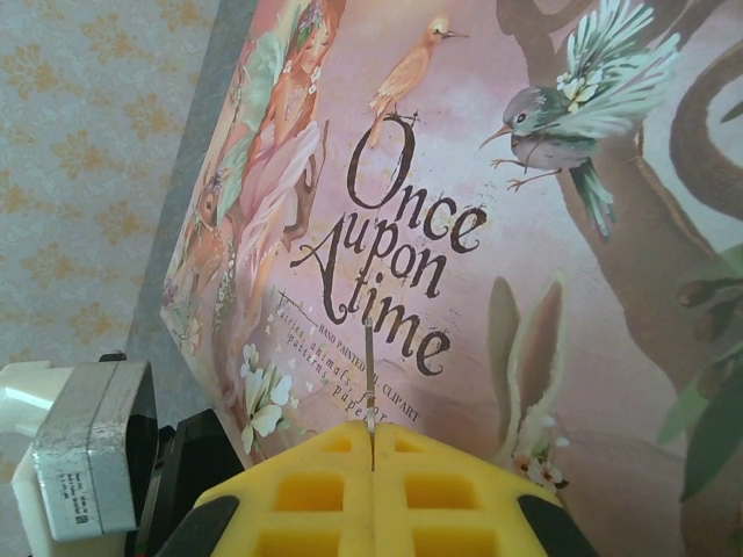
If you want to line up with the grey box at pixel (88,465), is it a left or a right move?
=> Left.
Say whether I should move up or down, in my camera's view, to point at the grey box at pixel (88,465).
=> Down.
Compute the lateral displacement of the key at pixel (369,370) from the center of the fingertips. I need it in cm.
=> 0.2 cm left.
Forward gap along the tool axis between gripper tips and the grey box at pixel (88,465)? I need it in cm.
=> 2.2 cm.
Along the approach axis only, how far from the fingertips to the key at pixel (369,370)? I need it in cm.
=> 2.2 cm.
